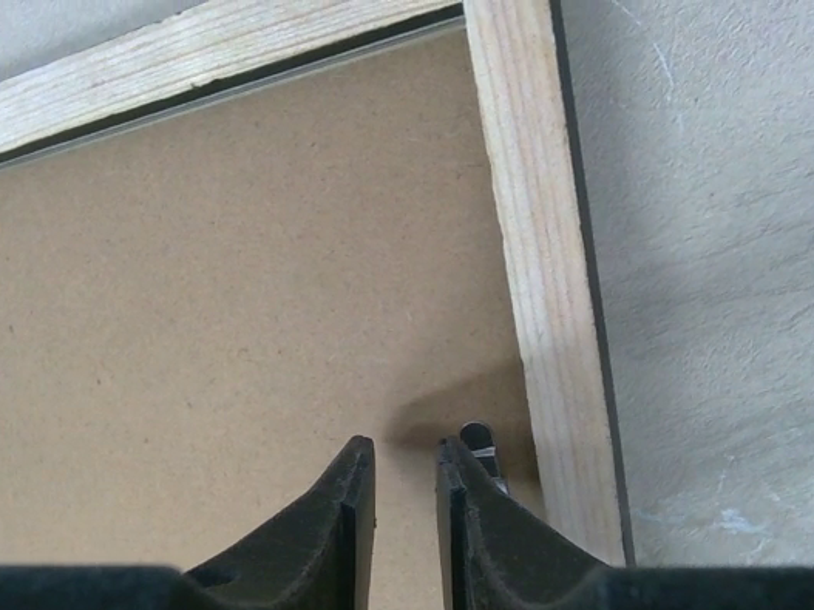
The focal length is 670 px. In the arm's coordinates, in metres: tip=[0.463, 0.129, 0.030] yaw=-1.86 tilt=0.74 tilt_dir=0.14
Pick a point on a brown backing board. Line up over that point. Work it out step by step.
Brown backing board: at (201, 297)
Going straight down, the gripper lands at: (420, 437)
Error right in the picture ≈ -0.057 m
Error up in the picture ≈ 0.031 m
Picture right, in the arm's axes = (cos(yaw), sin(yaw)) = (cos(-1.86), sin(-1.86)) = (-0.285, -0.958)
Picture up, in the arm's axes = (-sin(yaw), cos(yaw)) = (0.958, -0.285)
Move = error right · picture right + error up · picture up = -0.057 · (-0.285, -0.958) + 0.031 · (0.958, -0.285) = (0.046, 0.046) m
Goal = tip + move = (0.463, 0.129) + (0.046, 0.046) = (0.509, 0.175) m
Distance to move = √(0.046² + 0.046²) = 0.065 m
Lined up already (within 0.02 m)? 0.065 ≥ 0.02, so no
